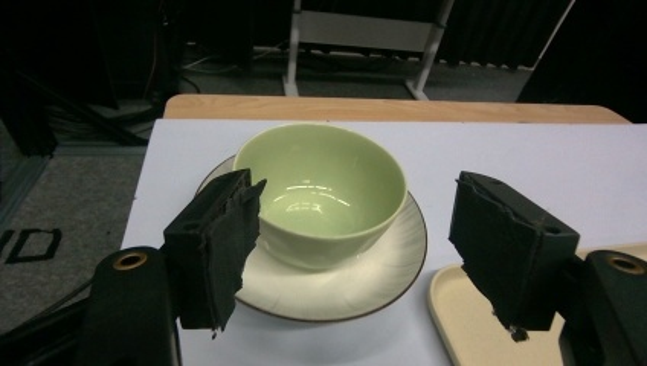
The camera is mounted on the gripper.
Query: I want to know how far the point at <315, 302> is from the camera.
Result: 229 mm.
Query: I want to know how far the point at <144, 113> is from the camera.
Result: 1328 mm.
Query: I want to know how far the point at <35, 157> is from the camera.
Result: 1132 mm.
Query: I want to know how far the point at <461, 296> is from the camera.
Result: 253 mm.
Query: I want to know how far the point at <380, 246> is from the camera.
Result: 272 mm.
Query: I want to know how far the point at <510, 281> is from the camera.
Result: 76 mm.
